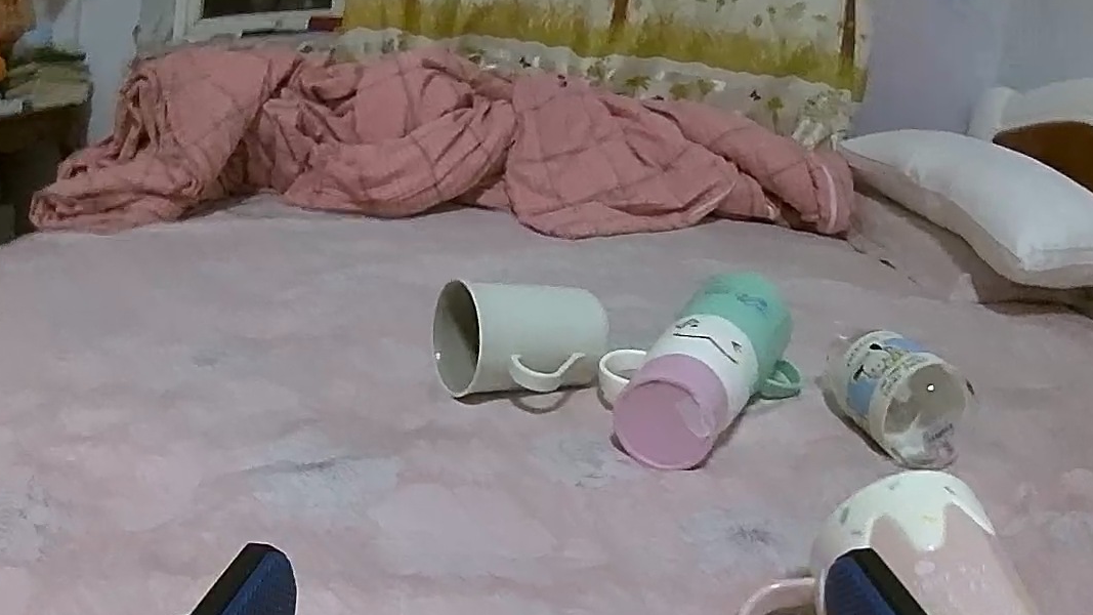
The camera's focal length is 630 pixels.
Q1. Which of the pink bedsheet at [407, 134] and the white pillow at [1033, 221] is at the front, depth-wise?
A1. the white pillow

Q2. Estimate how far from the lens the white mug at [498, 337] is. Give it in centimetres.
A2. 41.3 centimetres

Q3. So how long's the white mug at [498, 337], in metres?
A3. 0.128 metres

